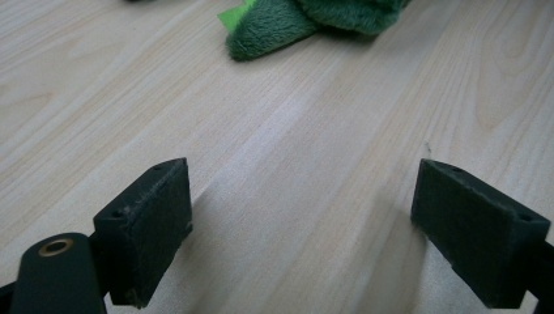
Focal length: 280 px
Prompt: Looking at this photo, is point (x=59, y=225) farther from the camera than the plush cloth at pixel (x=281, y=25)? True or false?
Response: False

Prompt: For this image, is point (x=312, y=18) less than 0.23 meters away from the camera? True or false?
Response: True

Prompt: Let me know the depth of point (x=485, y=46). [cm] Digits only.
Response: 14.5

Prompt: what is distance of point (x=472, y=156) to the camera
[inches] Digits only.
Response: 4.5

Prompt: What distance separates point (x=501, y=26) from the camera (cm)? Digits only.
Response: 15.3

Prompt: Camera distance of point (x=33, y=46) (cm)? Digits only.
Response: 14.4

